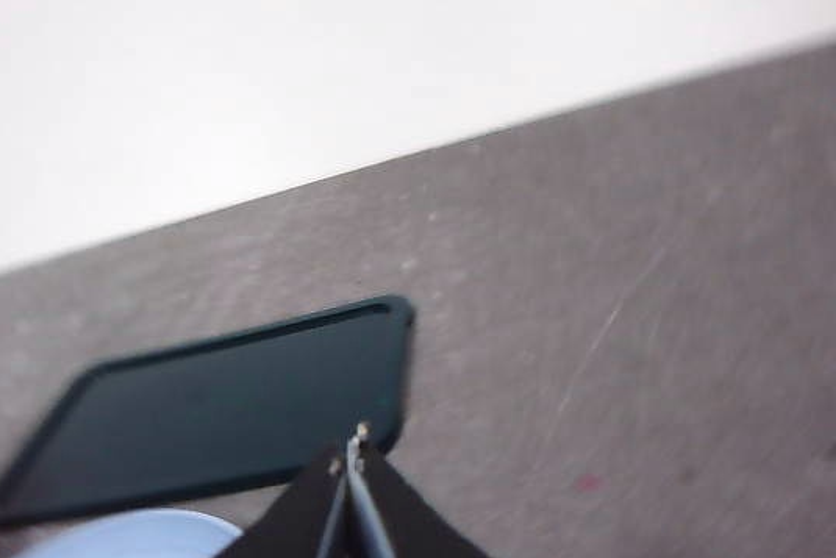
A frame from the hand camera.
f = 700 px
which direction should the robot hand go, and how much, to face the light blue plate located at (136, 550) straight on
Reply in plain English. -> Correction is 102 mm to the left and 152 mm down.
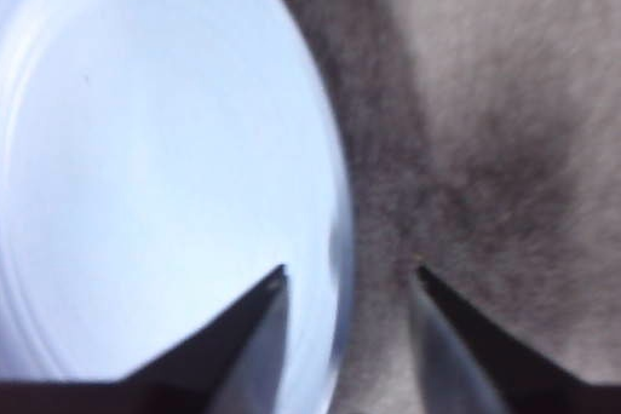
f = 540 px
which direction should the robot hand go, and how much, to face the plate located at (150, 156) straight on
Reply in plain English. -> Correction is 67 mm to the left and 11 mm up.
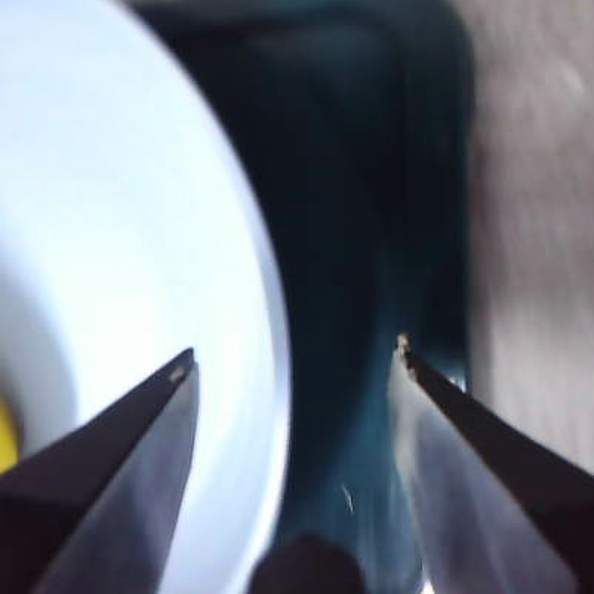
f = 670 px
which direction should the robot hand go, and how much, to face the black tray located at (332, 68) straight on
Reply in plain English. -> Correction is 7 mm to the right and 53 mm up.
